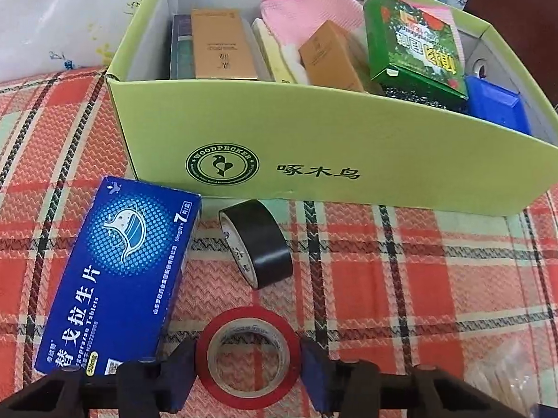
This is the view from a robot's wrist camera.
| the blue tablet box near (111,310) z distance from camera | 5.9in |
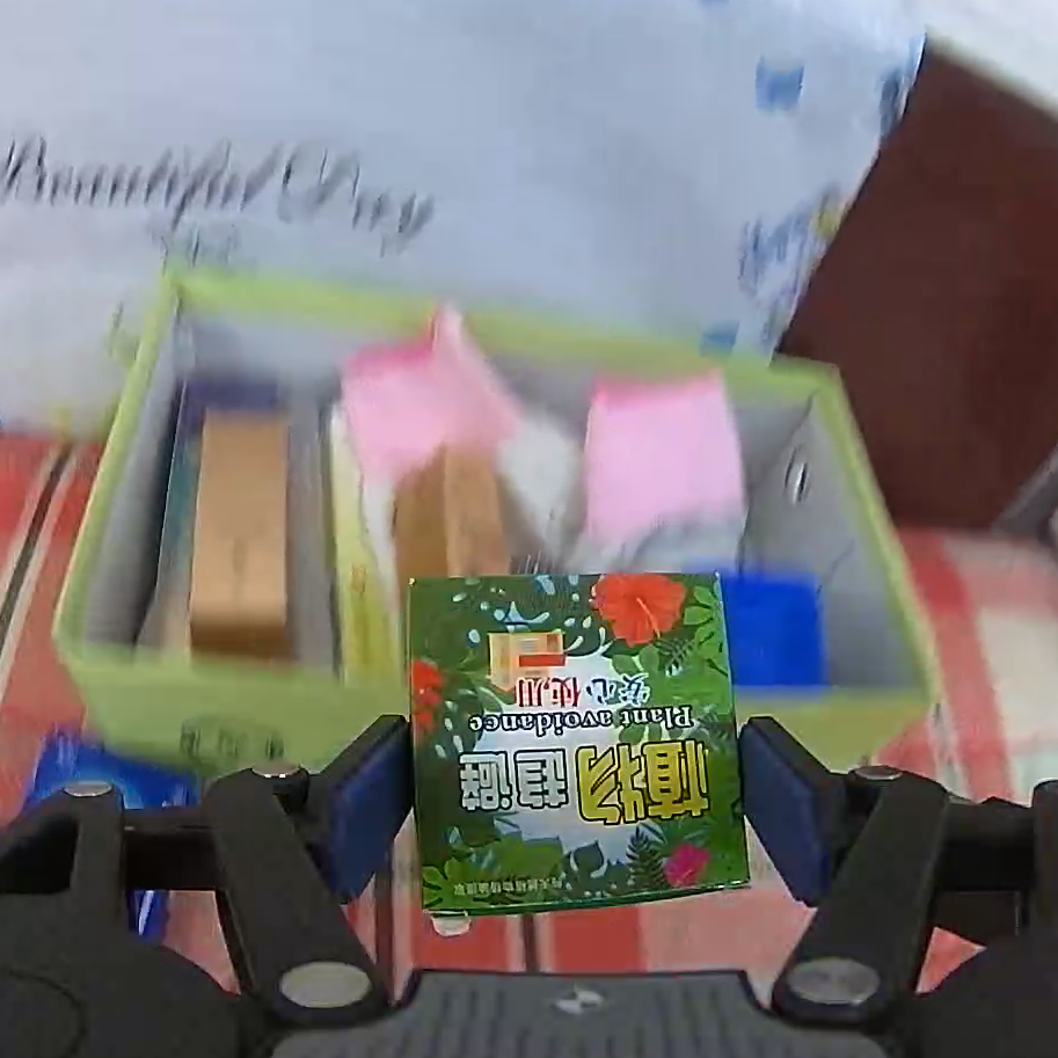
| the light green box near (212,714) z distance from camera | 9.0in |
